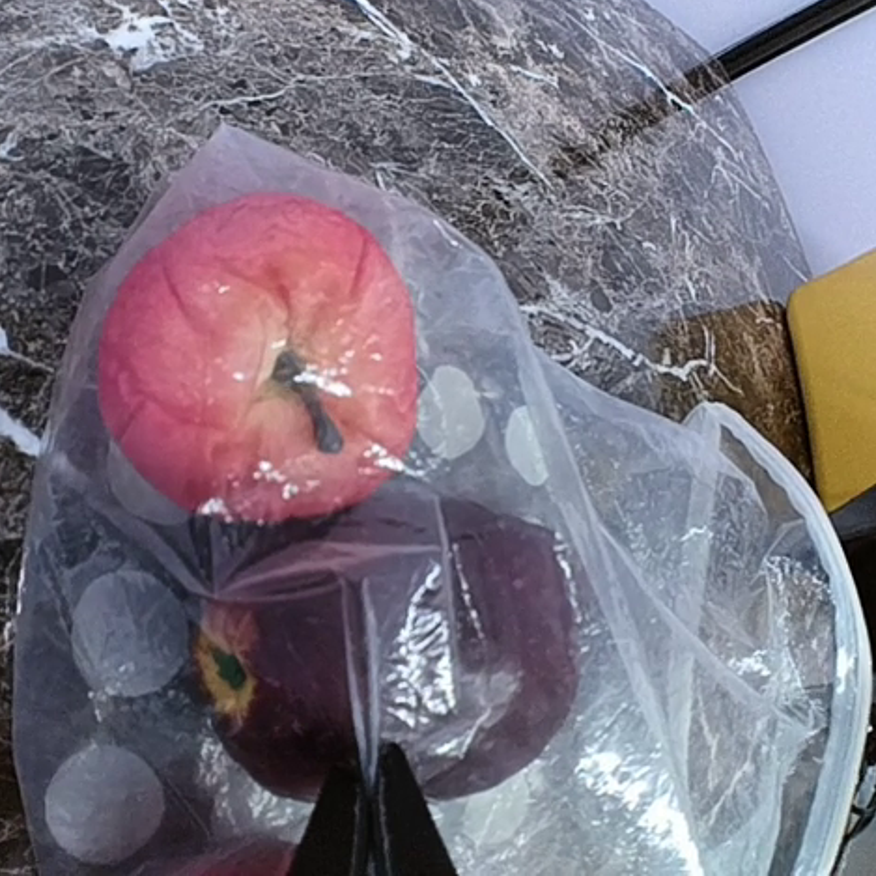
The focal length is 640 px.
Q1. Based on the image, is the red fruit at pixel (256, 361) less than 3 centimetres across?
A) Yes
B) No
A1. B

Q2. Against the red fruit at pixel (256, 361), is the bag at pixel (340, 525) down or up in the picture?
A) down
B) up
A2. A

